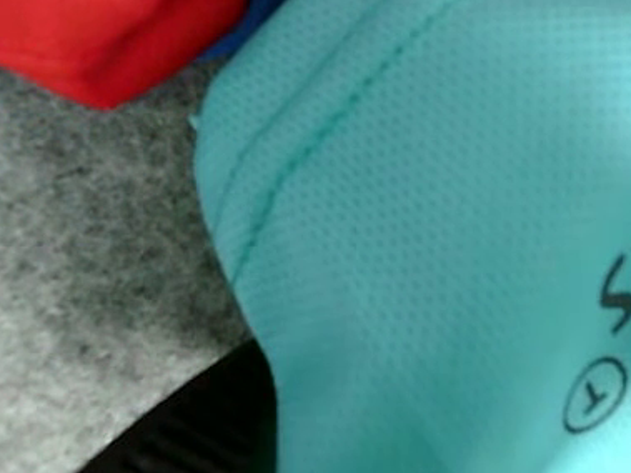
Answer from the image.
How much distance separates the camera from the teal shirt at pixel (523, 238) in centimeters? Return JSON.
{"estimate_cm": 8.9}
what depth is the point at (182, 210) at
[centimeters] Return JSON.
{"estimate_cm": 11.5}
Find the distance between the teal shirt at pixel (523, 238) and the point at (142, 57). [centimeters] Return JSON.
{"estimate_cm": 5.3}
Give me the depth of the point at (270, 162). [centimeters] Return JSON.
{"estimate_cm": 9.4}
Is the gap between the camera and the point at (327, 197) smaller than 18 centimetres? Return JSON.
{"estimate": true}
Checking: how far is the point at (202, 124) from my camera right now in centimeters? Return JSON.
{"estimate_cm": 9.8}
For this image, determine the depth of the point at (142, 57). [centimeters] Return JSON.
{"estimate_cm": 9.8}
Range to the point at (556, 360) in centimeters? Return JSON.
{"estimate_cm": 9.1}
